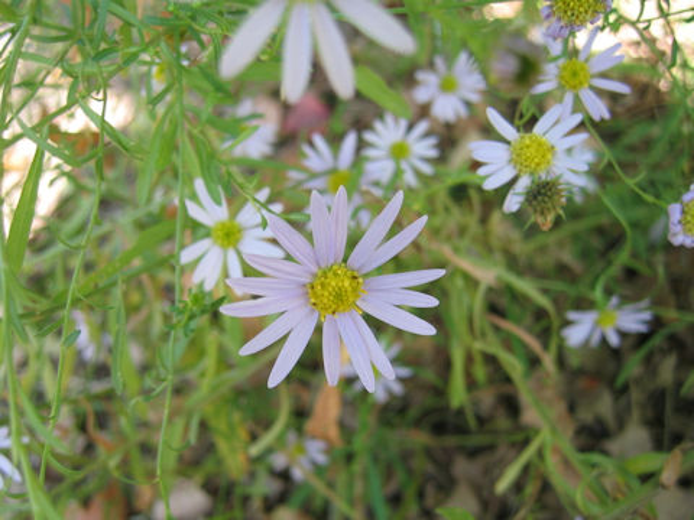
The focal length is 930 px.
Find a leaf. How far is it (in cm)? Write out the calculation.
Location: (382, 93)
Opposite edges: (356, 71), (411, 117)
Apparent size = sqrt((411 - 356)**2 + (117 - 71)**2) = 72 px
Physical size ~ 1.4 cm
Distance from the camera = focal length * physical size / apparent size = 930 * 1.4 / 72 = 18.1 cm
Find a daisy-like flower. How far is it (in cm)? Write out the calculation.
Location: (334, 289)
Opposite edges: (242, 350), (424, 223)
Apparent size = sqrt((424 - 242)**2 + (350 - 223)**2) = 222 px
Physical size ~ 3.5 cm
Distance from the camera = focal length * physical size / apparent size = 930 * 3.5 / 222 = 14.7 cm
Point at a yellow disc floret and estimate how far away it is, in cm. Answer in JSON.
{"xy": [336, 289], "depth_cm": 14.6}
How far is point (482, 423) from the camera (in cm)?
23.5
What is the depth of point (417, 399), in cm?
24.0
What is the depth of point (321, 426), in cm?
21.4
